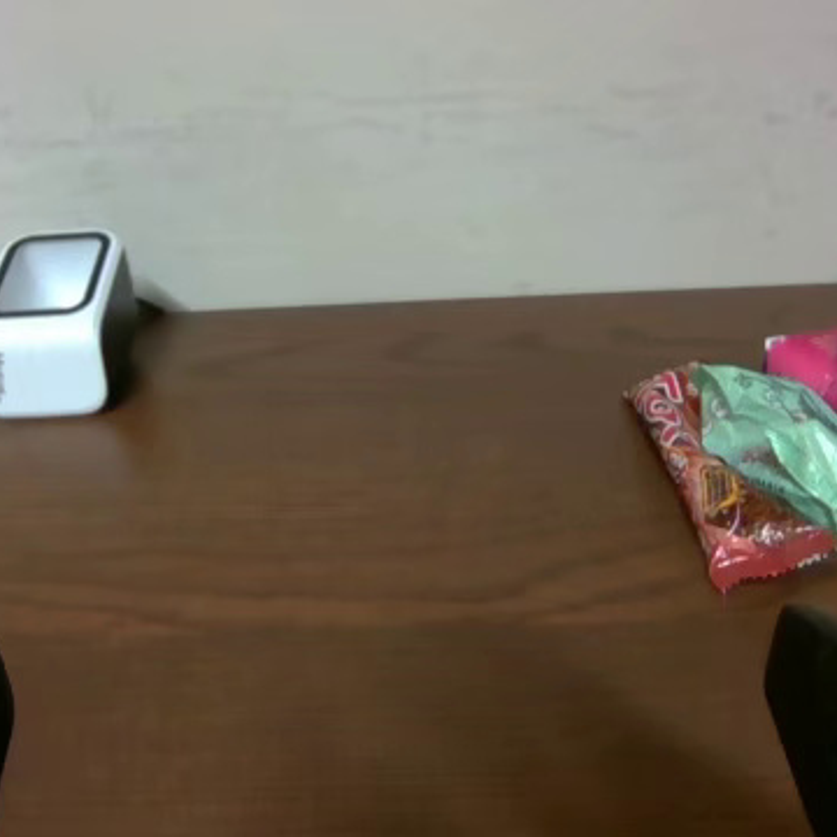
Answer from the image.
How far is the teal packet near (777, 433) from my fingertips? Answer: 316 millimetres
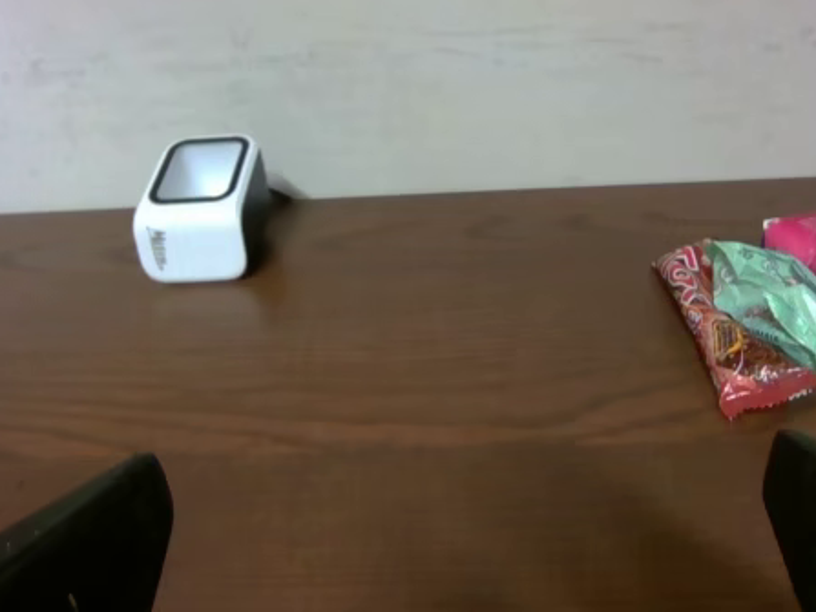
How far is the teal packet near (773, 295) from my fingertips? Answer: 316 millimetres
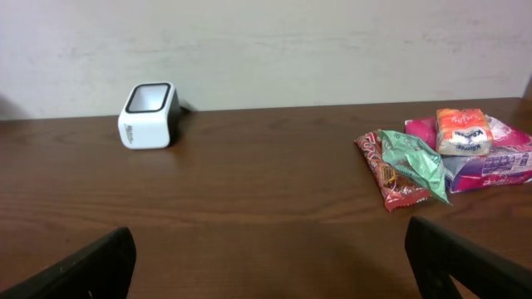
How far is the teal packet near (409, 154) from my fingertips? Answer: 316 millimetres
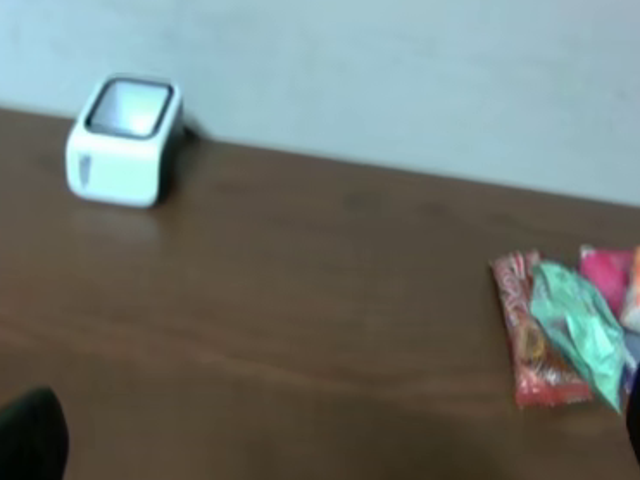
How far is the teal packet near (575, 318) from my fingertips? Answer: 370 millimetres
